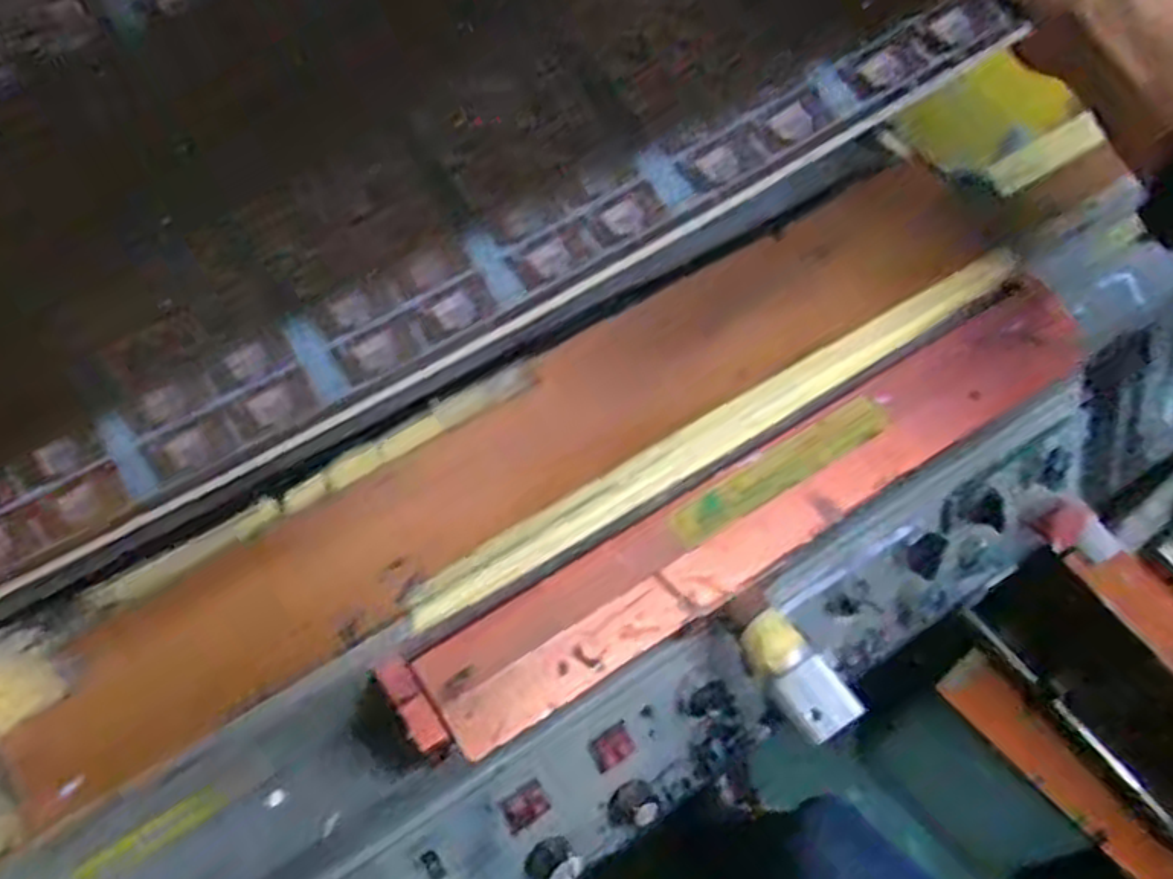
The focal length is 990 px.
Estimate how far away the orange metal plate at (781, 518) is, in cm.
46.2
